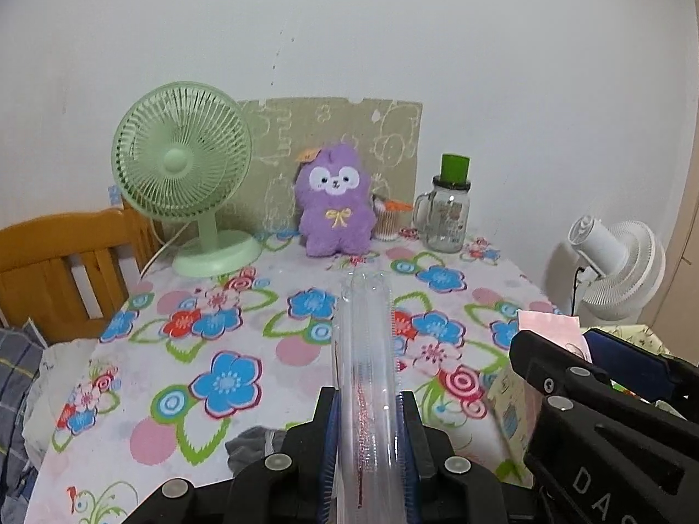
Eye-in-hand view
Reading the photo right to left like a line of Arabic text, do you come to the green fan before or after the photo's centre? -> after
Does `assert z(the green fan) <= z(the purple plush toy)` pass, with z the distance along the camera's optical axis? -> yes
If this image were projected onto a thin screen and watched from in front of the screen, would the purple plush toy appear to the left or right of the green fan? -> right
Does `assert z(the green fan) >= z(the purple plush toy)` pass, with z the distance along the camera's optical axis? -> no
